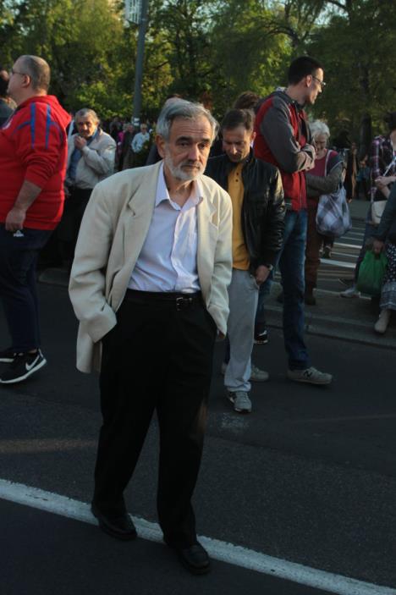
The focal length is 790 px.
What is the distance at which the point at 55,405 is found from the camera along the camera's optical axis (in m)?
4.93

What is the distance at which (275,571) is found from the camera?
3221 millimetres

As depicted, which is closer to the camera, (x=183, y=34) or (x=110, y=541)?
(x=110, y=541)

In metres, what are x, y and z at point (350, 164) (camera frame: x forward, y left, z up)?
(13.25, -2.55, 2.22)

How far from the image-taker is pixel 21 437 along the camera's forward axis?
4379mm

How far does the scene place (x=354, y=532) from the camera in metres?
3.62

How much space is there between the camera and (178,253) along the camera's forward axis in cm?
317

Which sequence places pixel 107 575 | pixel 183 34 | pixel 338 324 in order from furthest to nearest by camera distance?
pixel 183 34, pixel 338 324, pixel 107 575

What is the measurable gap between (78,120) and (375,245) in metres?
3.27

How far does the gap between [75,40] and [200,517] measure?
190ft

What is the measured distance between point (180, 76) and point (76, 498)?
35493 mm

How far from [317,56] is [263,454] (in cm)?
2785

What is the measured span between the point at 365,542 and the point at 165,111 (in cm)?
206

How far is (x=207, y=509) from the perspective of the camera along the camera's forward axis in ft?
12.2

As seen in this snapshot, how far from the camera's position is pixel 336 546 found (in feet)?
11.4

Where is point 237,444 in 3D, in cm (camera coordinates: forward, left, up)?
(452, -22, -84)

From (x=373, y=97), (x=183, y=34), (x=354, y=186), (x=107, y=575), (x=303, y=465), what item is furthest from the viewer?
(x=183, y=34)

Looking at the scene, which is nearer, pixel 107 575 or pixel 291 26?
pixel 107 575

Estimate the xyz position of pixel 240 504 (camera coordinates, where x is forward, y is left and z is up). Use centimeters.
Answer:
(378, -20, -99)

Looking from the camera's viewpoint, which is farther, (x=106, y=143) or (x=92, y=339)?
(x=106, y=143)

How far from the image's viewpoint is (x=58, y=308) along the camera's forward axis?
742 centimetres

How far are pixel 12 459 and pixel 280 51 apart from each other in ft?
126

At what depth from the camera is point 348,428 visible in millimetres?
4973
